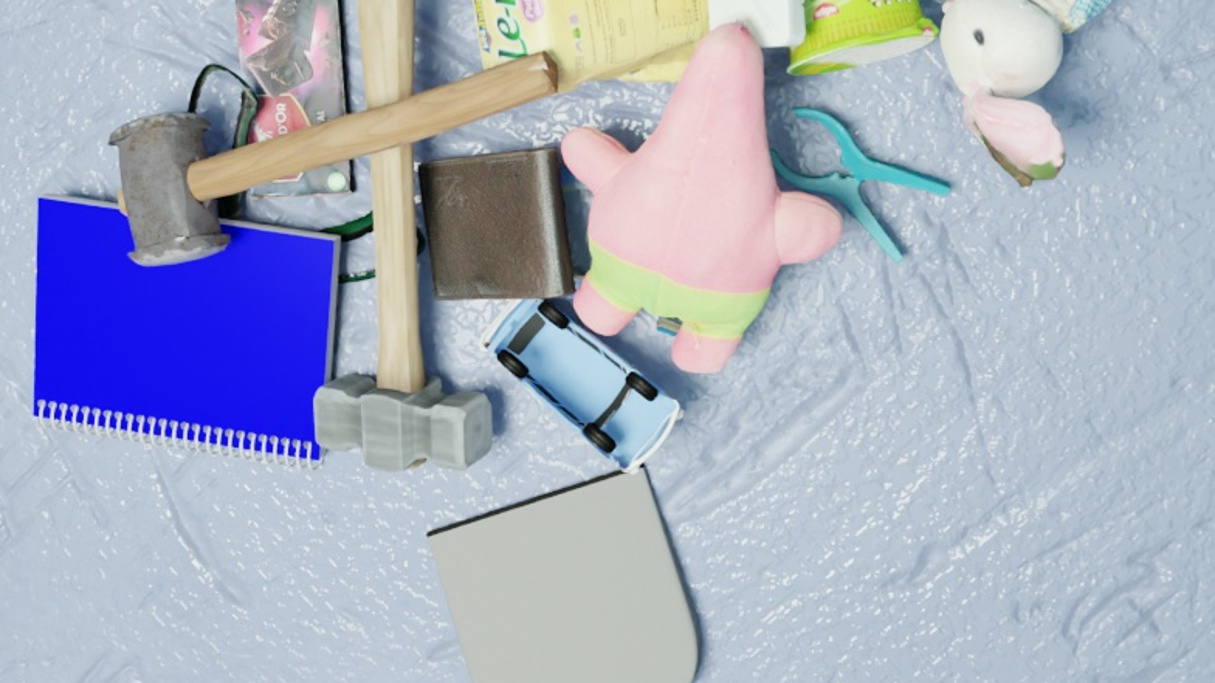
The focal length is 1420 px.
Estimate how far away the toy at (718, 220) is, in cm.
89.9
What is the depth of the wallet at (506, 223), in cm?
95.3
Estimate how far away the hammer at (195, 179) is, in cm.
89.0
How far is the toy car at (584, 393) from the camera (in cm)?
94.3
